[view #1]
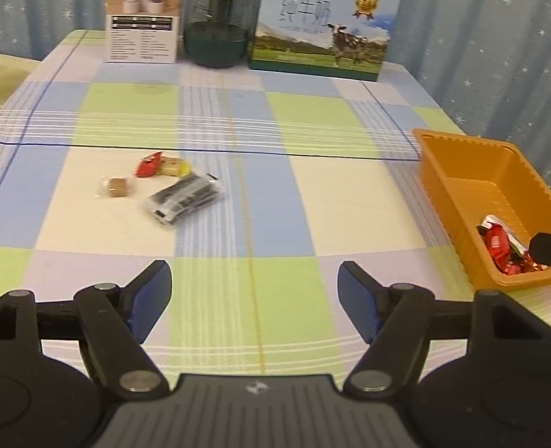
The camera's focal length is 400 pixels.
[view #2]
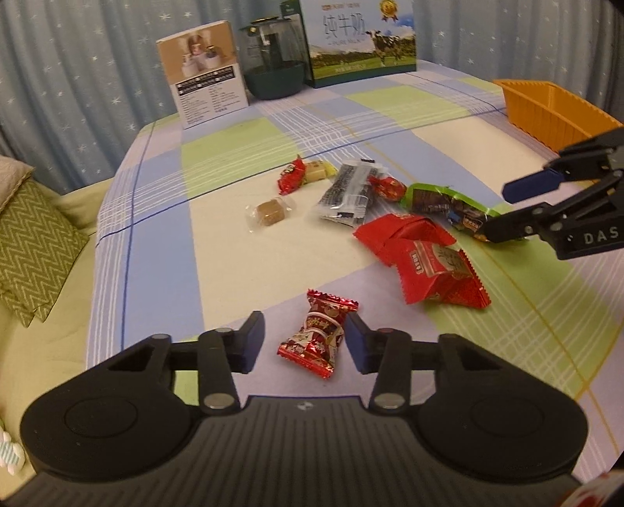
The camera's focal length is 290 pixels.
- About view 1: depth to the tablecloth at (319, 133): 588 mm.
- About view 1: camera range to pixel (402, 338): 78 mm.
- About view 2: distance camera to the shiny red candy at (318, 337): 163 mm.
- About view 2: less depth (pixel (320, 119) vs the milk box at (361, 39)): Pixel (320, 119).
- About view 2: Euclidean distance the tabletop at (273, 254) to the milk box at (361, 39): 524 mm.
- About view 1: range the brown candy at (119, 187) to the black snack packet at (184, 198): 81 mm.
